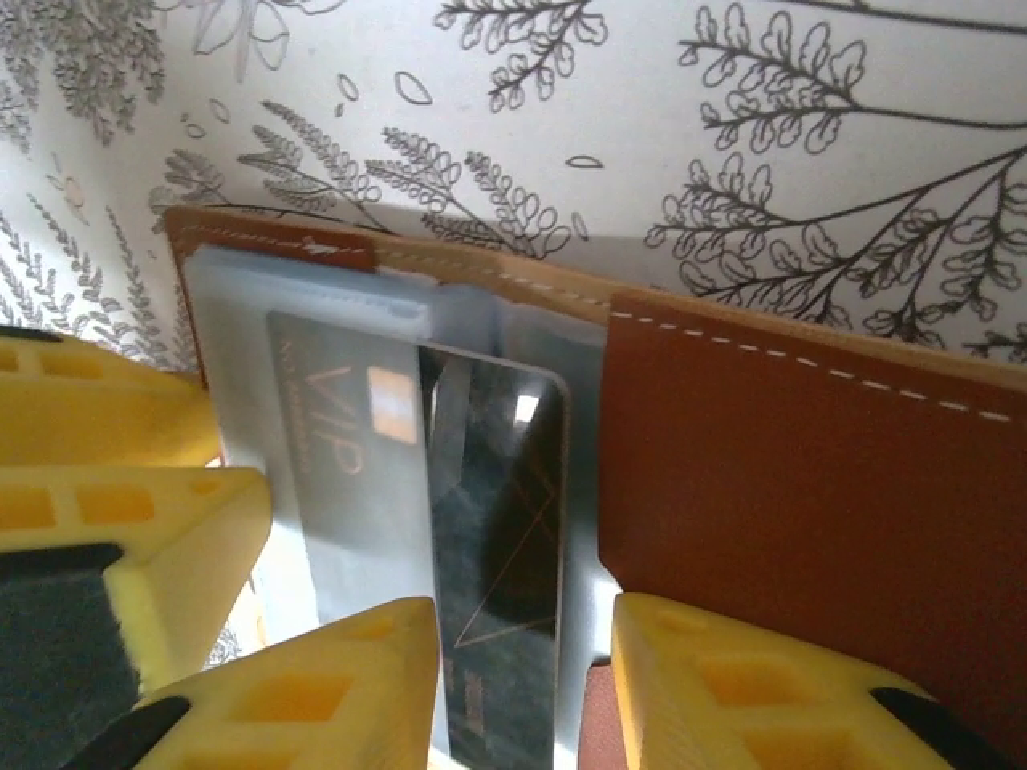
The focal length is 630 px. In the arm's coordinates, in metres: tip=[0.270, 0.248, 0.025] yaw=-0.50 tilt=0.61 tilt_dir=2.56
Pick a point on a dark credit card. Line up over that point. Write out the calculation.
Dark credit card: at (496, 544)
Where the gripper would land: (528, 620)
Gap right in the picture ≈ -0.005 m
Gap up in the picture ≈ 0.012 m
Picture right, in the arm's axes = (cos(yaw), sin(yaw)) = (cos(-0.50), sin(-0.50)) = (0.878, -0.479)
Picture up, in the arm's axes = (-sin(yaw), cos(yaw)) = (0.479, 0.878)
Move = gap right × picture right + gap up × picture up = -0.005 × (0.878, -0.479) + 0.012 × (0.479, 0.878) = (0.001, 0.013) m
Goal = tip + move = (0.270, 0.248) + (0.001, 0.013) = (0.271, 0.261) m
Distance to move = √(0.001² + 0.013²) = 0.013 m
Already lined up (within 0.02 m)? 0.013 < 0.02, so yes
